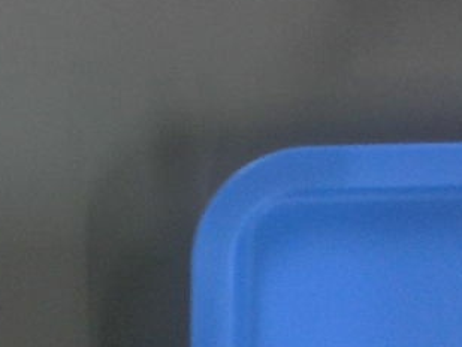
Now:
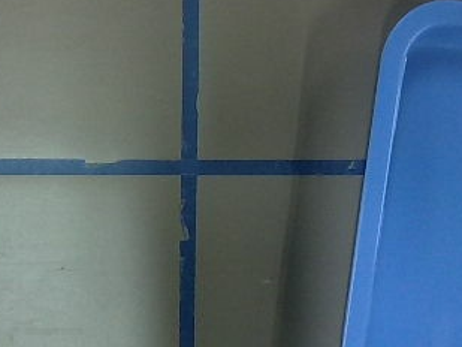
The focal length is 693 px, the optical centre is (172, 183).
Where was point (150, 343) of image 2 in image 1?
out of view
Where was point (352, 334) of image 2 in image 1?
out of view
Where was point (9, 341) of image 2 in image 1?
out of view
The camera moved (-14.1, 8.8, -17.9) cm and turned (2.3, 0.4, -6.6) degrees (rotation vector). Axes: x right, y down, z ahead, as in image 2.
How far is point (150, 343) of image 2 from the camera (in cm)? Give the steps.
Match in image 1: out of view, so can't triangulate
Depth by eye ≈ 44.6 cm
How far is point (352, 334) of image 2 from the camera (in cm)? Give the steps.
Match in image 1: out of view, so can't triangulate
Depth by eye ≈ 41.8 cm
